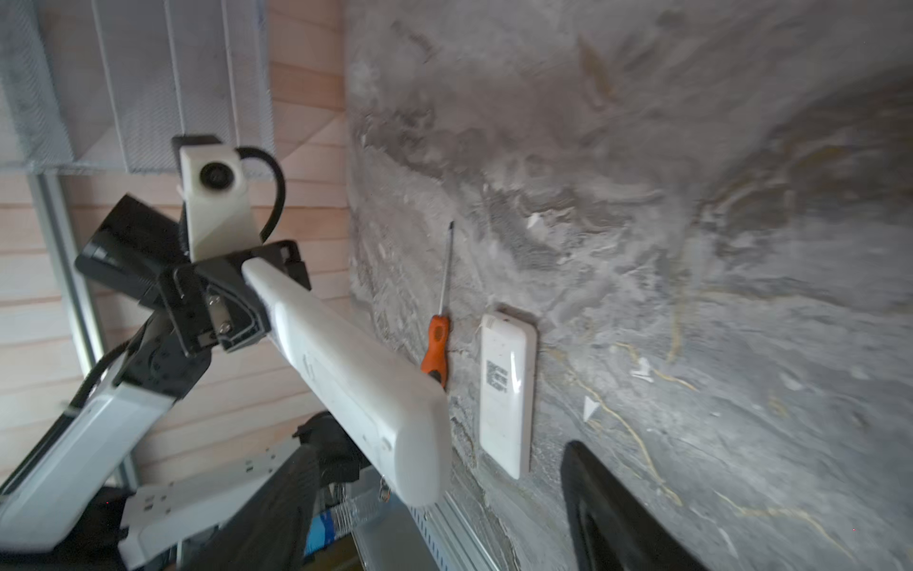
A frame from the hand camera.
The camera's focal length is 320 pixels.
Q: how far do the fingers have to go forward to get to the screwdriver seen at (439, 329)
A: 232 millimetres ahead.
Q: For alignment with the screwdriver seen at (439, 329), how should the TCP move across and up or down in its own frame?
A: The gripper should go 6 millimetres to the right and 118 millimetres down.
